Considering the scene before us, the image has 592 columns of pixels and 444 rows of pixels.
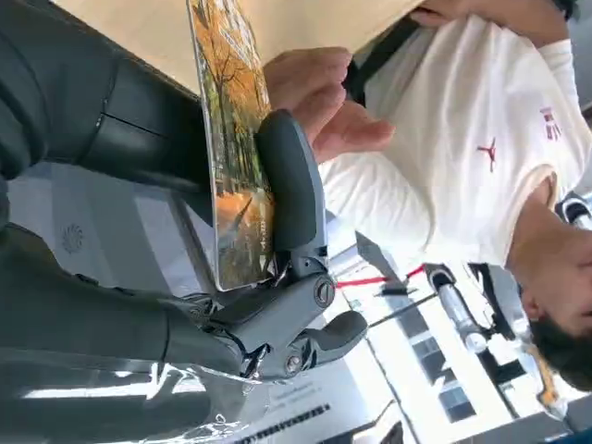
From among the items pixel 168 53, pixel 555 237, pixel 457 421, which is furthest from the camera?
pixel 457 421

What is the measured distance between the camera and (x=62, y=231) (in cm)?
121.8

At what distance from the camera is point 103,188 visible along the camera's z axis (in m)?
1.273

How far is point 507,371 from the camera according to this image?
4.649 m

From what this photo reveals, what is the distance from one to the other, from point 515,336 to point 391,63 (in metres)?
1.319

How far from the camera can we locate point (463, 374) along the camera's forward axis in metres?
4.674

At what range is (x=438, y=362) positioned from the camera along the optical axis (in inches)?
186.69

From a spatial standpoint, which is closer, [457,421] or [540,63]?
[540,63]

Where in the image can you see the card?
(239,149)

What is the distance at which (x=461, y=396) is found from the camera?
15.203 feet

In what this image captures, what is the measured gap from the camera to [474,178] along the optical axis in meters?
0.696

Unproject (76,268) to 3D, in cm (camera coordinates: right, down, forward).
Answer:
(-64.8, 13.8, 115.7)

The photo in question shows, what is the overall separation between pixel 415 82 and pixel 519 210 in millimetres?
292

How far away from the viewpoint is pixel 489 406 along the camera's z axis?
4559mm

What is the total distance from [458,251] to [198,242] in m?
1.073

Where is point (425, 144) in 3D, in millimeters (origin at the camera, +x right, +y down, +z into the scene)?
(225, -134, 701)

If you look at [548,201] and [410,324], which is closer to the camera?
[548,201]

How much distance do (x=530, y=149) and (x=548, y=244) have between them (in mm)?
183
